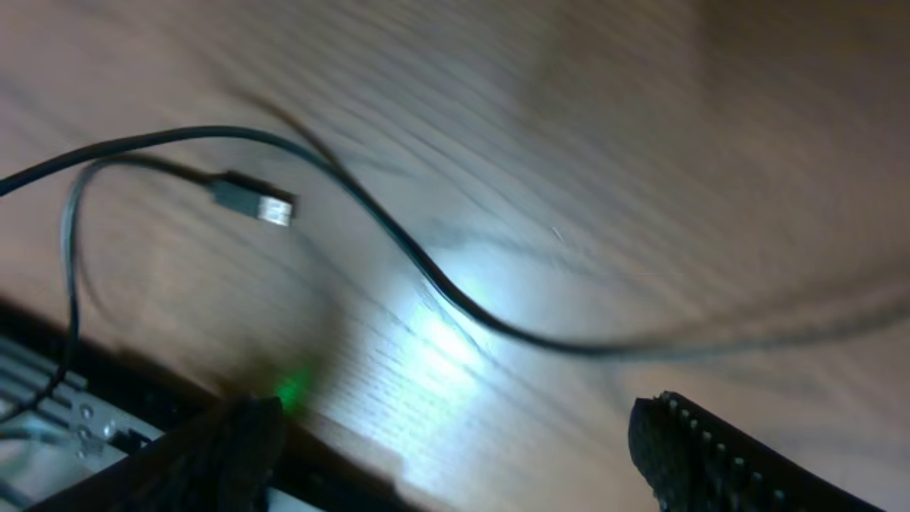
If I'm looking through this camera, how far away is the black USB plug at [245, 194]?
9in.

